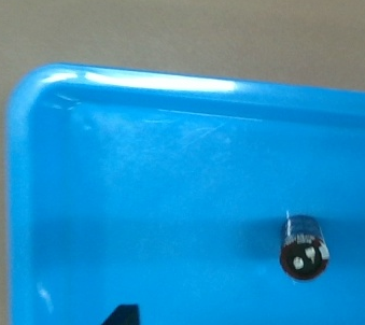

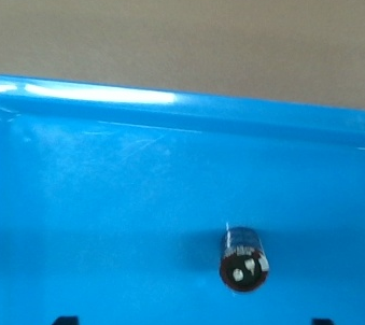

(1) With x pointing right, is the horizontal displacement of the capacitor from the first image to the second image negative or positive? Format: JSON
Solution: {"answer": "negative"}
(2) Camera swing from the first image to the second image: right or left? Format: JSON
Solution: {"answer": "right"}
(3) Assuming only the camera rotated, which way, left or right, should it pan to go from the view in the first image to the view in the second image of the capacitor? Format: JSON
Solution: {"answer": "right"}
